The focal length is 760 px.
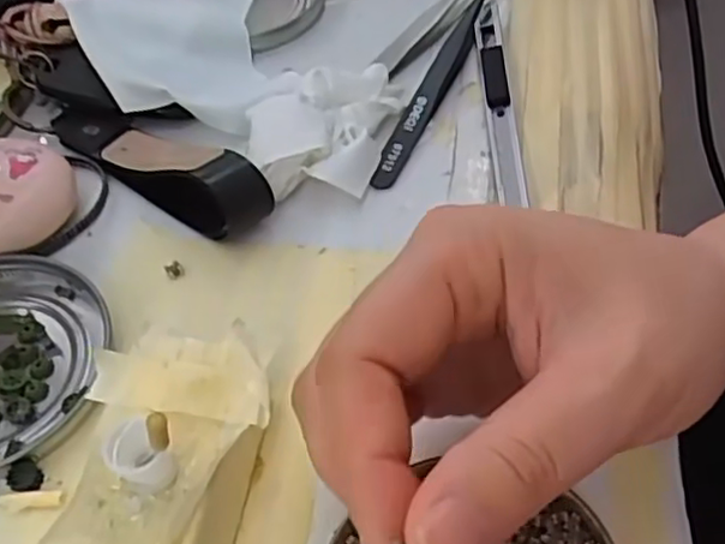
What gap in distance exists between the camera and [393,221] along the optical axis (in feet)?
0.943

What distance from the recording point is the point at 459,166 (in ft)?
0.984

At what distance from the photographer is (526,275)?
0.541 feet

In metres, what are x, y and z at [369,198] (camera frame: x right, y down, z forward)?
(0.003, -0.027, 0.290)

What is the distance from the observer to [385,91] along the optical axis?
0.310 m

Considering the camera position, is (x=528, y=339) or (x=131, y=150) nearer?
(x=528, y=339)

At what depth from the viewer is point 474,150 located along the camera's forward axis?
0.998 feet

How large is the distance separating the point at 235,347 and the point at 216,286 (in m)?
0.061

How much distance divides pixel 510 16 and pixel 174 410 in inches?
9.46

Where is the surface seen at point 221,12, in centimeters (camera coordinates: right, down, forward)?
(-6.0, -11.2, 34.7)

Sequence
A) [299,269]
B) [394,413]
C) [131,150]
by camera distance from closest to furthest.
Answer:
[394,413]
[299,269]
[131,150]

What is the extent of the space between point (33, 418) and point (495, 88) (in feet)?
0.680

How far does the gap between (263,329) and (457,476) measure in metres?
0.136

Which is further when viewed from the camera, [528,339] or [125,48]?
[125,48]

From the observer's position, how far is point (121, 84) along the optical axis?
12.18 inches

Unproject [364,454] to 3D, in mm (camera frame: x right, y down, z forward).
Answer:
(1, 34, 143)

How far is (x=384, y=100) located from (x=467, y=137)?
0.036m

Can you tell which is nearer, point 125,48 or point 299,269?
point 299,269

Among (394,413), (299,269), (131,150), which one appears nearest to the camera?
(394,413)

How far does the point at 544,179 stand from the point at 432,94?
0.207ft

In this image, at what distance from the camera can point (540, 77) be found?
12.40 inches

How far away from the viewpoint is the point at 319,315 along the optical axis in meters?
0.263

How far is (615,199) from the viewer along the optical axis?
11.10 inches
